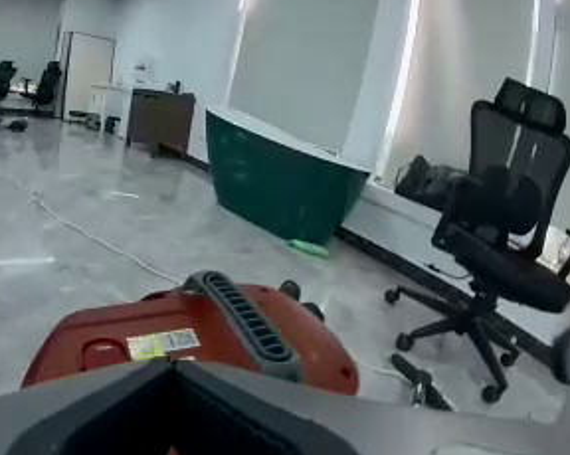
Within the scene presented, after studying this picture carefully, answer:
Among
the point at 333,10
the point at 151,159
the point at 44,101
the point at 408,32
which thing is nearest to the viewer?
the point at 408,32

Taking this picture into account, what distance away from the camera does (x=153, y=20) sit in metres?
3.67

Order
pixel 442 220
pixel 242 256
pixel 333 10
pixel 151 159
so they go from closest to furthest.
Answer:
pixel 442 220
pixel 242 256
pixel 333 10
pixel 151 159

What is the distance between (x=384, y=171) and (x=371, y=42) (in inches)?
35.10

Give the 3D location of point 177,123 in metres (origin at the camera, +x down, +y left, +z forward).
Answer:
(-1.207, 1.170, 3.126)

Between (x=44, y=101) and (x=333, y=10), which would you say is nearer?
(x=333, y=10)

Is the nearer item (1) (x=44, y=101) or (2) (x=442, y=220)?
(2) (x=442, y=220)

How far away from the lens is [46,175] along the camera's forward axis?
60.58 inches

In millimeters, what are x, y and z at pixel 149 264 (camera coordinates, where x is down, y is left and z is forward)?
(147, 508, 1053)

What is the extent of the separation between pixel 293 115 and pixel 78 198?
1.94 meters

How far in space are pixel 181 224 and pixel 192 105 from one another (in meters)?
2.20

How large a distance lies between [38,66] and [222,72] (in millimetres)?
4100

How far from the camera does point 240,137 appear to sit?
1789 millimetres

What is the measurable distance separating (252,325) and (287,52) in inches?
113.04

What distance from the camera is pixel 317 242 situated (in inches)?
74.87

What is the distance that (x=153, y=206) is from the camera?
5.355 feet

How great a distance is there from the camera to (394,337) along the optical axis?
3.992 ft

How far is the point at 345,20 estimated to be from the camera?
2209 mm

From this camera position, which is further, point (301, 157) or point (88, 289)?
point (301, 157)

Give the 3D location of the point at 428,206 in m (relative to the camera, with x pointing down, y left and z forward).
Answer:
(-0.114, -0.845, 1.816)

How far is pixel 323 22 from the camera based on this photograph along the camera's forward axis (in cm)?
231.5

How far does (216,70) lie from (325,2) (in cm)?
136.8

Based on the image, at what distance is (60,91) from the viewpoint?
431.8 centimetres
